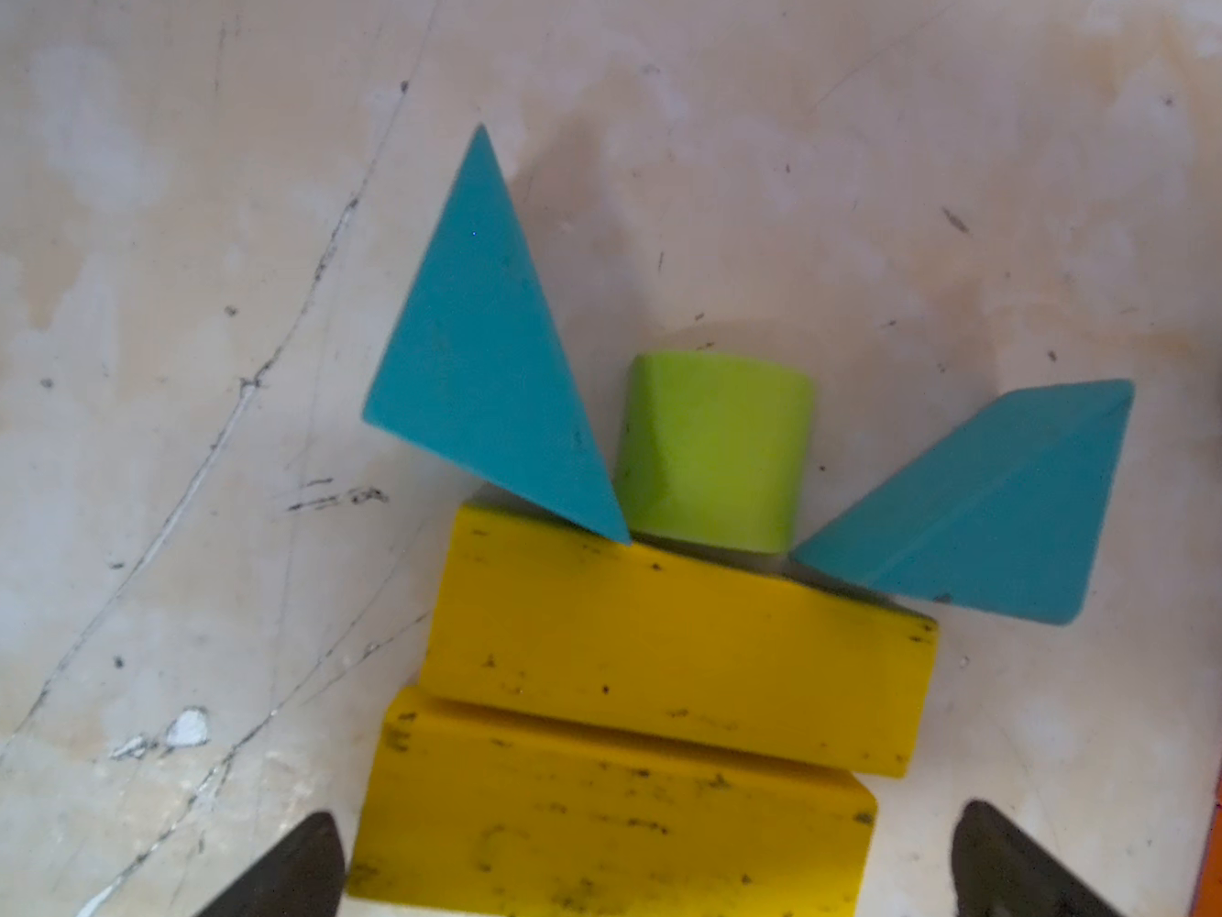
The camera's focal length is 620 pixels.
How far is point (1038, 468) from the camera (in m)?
0.101
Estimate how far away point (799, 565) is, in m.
0.123
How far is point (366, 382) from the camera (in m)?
0.109
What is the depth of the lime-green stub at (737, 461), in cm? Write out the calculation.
Actual span ≈ 3.3 cm
Edge pixels: (621, 444), (802, 472)
Span in the image = √((802 - 621)² + (472 - 444)²) = 183 px
Depth = focal length × actual span / span in the image = 620 × 3.3 / 183 = 11.2 cm
